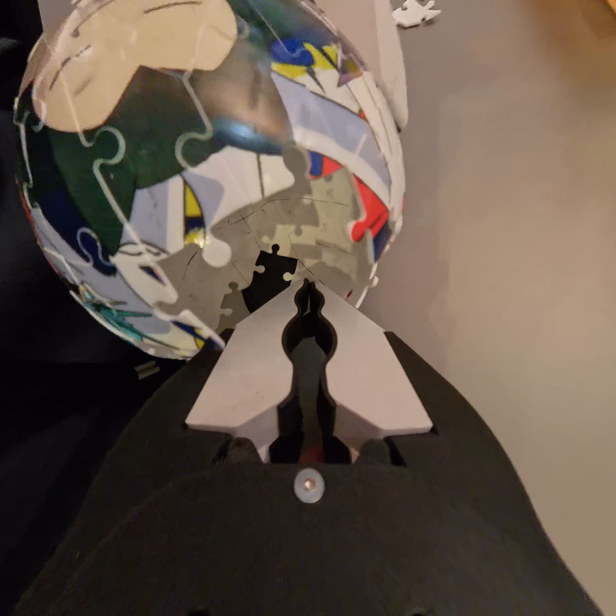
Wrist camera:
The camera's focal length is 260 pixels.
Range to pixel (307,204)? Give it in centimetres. I'd say 6.2 cm.
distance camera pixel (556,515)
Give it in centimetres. It's about 10.5 cm away.
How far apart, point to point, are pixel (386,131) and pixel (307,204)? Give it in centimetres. The distance is about 3.2 cm.
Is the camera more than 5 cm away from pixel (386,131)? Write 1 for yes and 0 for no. 1
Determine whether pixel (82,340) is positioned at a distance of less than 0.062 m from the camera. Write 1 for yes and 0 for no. 0
